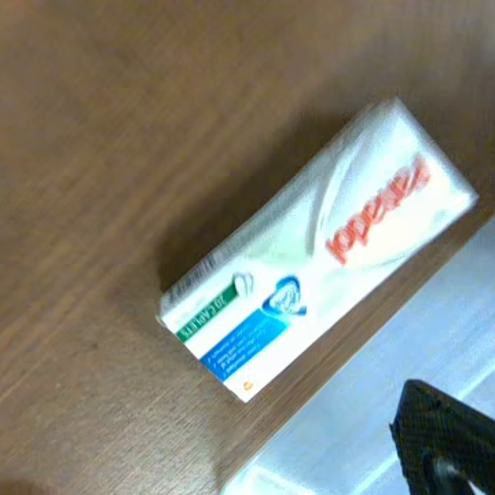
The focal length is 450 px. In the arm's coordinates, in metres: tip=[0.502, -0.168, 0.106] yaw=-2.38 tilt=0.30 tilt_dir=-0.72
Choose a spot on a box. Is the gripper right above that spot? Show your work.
Box: pixel (380, 193)
Spot straight below the gripper: (189, 302)
Offset right in the image ≈ 0.070 m
Offset up in the image ≈ 0.045 m
Image right, in the arm's axes = (cos(yaw), sin(yaw)) = (cos(-2.38), sin(-2.38)) = (-0.724, -0.690)
Image up, in the arm's axes = (-sin(yaw), cos(yaw)) = (0.690, -0.724)
Move = offset right · image right + offset up · image up = 0.070 · (-0.724, -0.690) + 0.045 · (0.690, -0.724) = (-0.020, -0.081) m
Goal = tip + move = (0.502, -0.168) + (-0.020, -0.081) = (0.482, -0.249) m
Distance to move = √((-0.020)² + (-0.081)²) = 0.083 m
Lined up (within 0.02 m)? 0.083 ≥ 0.02, so no
